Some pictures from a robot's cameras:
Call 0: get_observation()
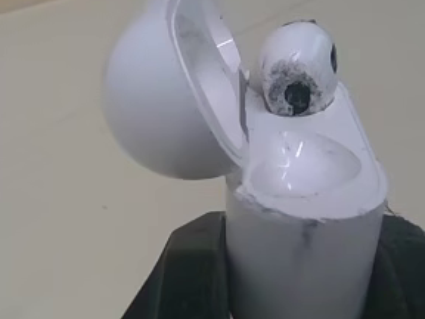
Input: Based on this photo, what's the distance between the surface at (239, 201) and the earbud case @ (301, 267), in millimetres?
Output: 11mm
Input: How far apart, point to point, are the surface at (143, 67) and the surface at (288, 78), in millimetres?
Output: 19mm
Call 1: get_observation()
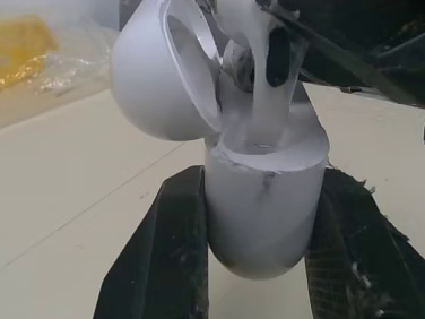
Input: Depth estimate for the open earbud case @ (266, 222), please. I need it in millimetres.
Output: 72mm
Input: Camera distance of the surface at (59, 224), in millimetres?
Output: 268mm
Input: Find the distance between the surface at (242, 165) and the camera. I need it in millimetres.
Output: 67mm
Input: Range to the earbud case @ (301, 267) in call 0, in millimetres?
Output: 69mm
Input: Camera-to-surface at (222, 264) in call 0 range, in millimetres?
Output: 73mm
